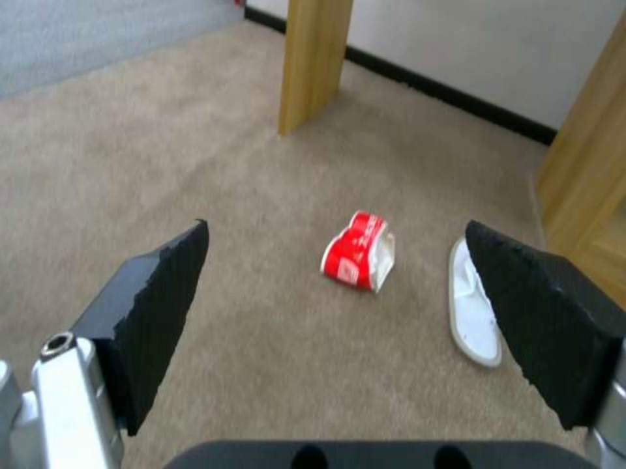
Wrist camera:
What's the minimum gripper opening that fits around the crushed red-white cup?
Maybe 11.4 centimetres.

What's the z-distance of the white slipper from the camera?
It's 53.2 centimetres away.

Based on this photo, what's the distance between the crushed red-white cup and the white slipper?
approx 21.0 centimetres

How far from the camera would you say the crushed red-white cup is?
54.7 centimetres or so.

